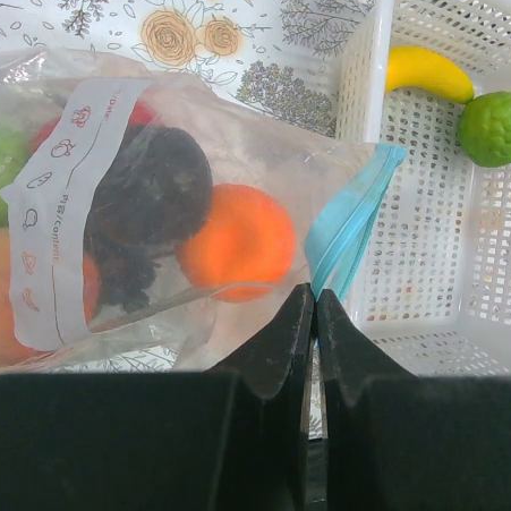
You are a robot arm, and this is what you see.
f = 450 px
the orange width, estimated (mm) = 65
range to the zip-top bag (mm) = 249
